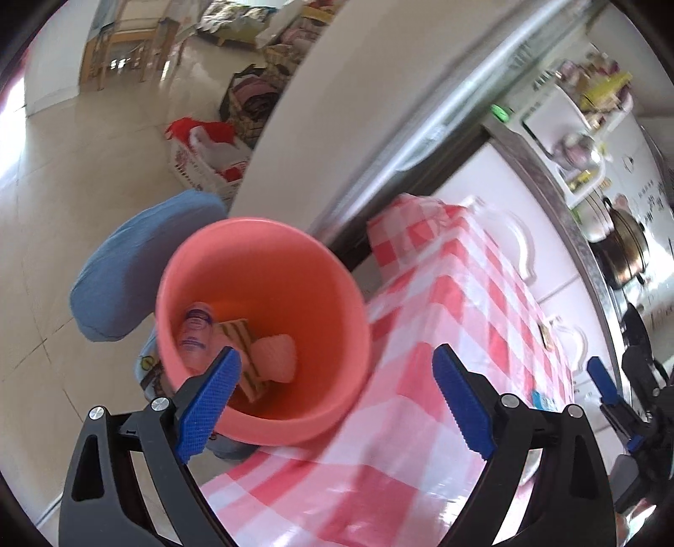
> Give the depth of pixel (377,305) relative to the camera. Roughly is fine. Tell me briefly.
From the viewpoint of this photo, pixel (377,305) is 16 inches away.
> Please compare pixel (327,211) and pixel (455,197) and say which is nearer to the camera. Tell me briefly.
Of pixel (327,211) and pixel (455,197), the shallower in depth is pixel (327,211).
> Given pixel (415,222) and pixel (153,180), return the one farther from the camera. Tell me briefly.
Depth comparison of pixel (415,222) and pixel (153,180): the farther is pixel (153,180).
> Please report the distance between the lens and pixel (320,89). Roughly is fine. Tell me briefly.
Pixel (320,89) has a depth from the camera of 13 inches.
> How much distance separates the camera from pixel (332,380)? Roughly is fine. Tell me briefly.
Measured from the camera, pixel (332,380) is 10 inches away.
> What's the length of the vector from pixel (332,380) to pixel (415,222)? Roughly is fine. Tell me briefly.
From pixel (332,380) to pixel (415,222) it is 17 inches.
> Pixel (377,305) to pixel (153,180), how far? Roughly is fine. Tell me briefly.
The vector from pixel (377,305) to pixel (153,180) has a length of 38 inches.
